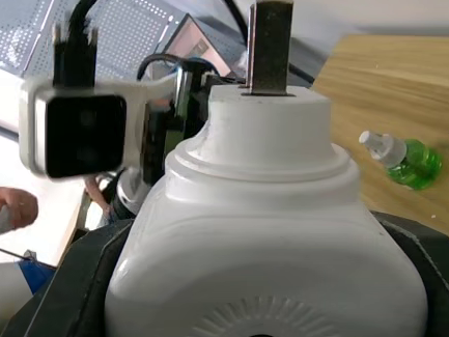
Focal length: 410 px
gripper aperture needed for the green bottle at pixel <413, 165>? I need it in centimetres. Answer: 3.8 centimetres
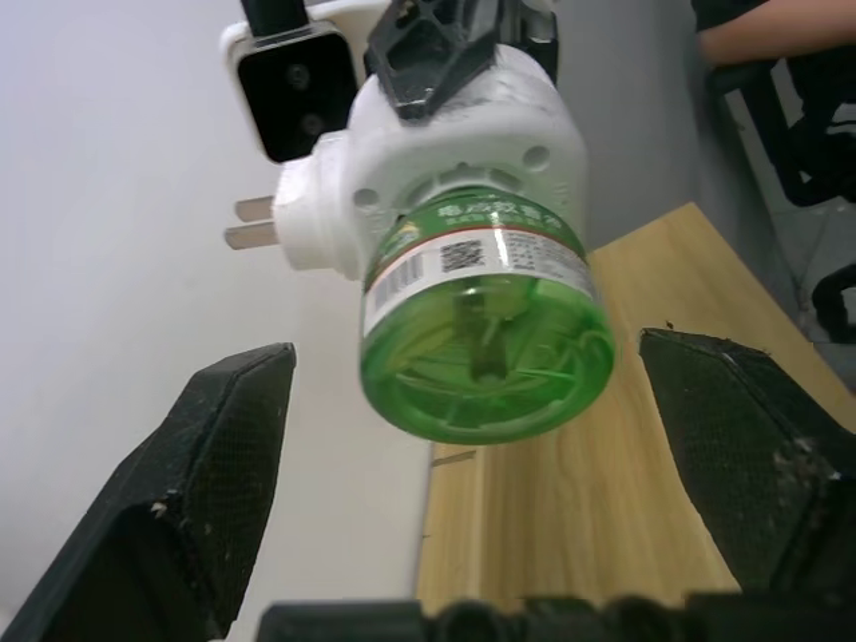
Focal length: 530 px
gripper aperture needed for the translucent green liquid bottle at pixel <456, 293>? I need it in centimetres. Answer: 4.4 centimetres
